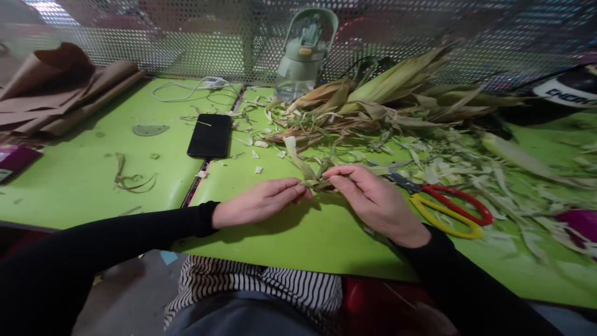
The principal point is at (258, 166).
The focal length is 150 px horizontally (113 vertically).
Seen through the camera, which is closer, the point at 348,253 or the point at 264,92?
the point at 348,253

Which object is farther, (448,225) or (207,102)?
(207,102)

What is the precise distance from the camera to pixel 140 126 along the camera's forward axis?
35.9cm

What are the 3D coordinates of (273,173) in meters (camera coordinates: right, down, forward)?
(0.030, 0.017, 0.290)

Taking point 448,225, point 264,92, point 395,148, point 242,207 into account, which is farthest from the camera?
point 264,92

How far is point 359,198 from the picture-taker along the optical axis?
0.175m

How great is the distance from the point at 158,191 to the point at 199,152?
12.3cm

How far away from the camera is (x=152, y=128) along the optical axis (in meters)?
0.356

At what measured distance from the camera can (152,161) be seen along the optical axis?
301 mm

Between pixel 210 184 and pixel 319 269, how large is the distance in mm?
240

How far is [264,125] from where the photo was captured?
37.2 centimetres

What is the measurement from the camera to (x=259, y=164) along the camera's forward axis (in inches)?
11.80

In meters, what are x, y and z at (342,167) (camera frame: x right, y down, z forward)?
(0.108, 0.000, 0.189)

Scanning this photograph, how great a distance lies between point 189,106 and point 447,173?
2.069 ft

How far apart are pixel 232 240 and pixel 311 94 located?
0.414 meters

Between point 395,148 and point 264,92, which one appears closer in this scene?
point 395,148

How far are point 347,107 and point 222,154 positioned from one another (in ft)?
1.031

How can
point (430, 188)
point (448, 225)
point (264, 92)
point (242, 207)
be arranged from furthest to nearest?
point (264, 92)
point (430, 188)
point (448, 225)
point (242, 207)

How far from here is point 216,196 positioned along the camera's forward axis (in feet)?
0.847

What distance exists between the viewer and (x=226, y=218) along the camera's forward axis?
17.0 centimetres

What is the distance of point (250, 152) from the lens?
31.8cm

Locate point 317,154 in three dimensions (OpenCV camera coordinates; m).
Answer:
(0.130, -0.035, 0.322)

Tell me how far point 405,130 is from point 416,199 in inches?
9.30
